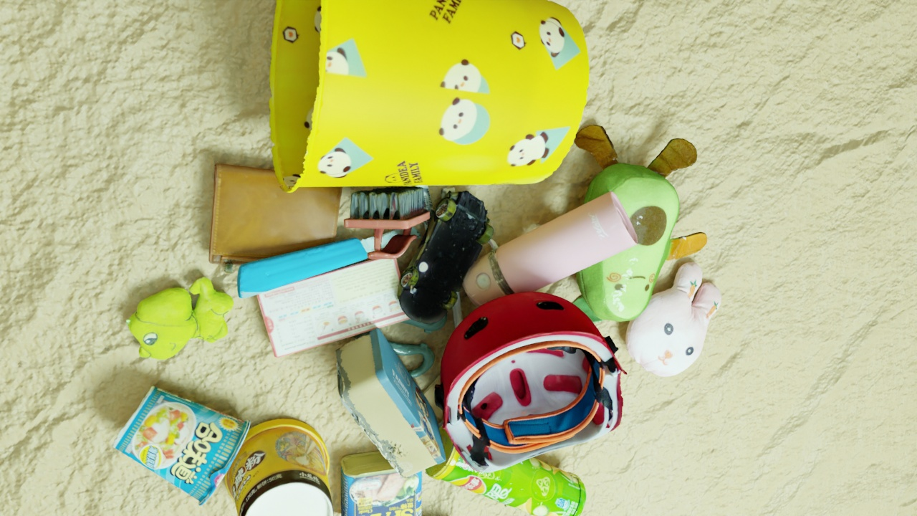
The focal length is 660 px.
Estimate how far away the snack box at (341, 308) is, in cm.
73.2
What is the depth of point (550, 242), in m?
0.71
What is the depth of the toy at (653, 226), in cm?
80.6
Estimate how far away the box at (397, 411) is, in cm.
73.7
